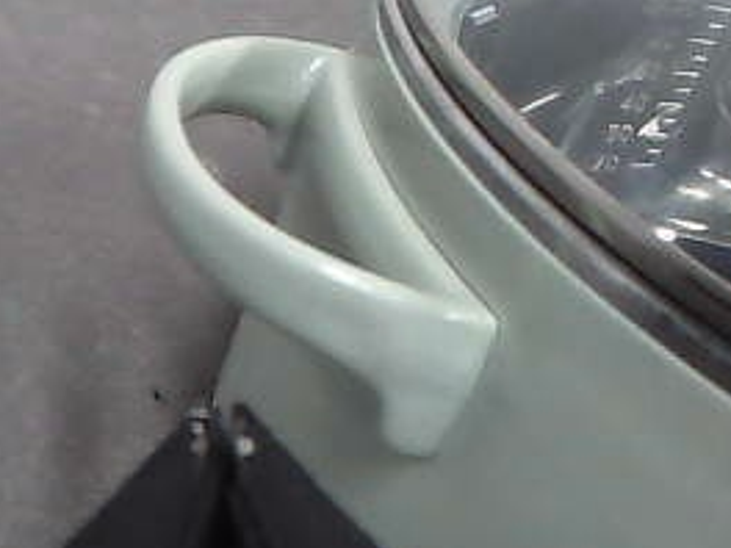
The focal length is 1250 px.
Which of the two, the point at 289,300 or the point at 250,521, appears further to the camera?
the point at 289,300

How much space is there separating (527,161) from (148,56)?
31.2cm

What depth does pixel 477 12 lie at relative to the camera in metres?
0.25

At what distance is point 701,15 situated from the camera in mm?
299

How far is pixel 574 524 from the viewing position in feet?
0.53

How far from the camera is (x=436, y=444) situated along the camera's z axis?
0.564 ft

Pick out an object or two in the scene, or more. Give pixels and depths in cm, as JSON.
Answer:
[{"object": "steamer", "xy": [533, 469], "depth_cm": 16.3}]

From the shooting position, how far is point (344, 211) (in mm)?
186

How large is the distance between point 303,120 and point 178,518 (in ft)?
0.39

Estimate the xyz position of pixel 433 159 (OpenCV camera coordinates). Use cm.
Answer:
(0.9, -1.6, 17.5)

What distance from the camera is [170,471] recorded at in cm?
11.2

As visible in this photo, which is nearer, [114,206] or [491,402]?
[491,402]

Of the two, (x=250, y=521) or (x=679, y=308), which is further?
(x=679, y=308)

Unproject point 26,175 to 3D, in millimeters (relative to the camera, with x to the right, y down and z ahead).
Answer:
(-101, -29, 367)

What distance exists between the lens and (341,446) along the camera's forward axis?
19.0 cm

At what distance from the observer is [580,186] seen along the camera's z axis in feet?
0.51

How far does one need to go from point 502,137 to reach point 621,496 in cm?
4.7

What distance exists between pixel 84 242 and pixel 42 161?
1.61 inches
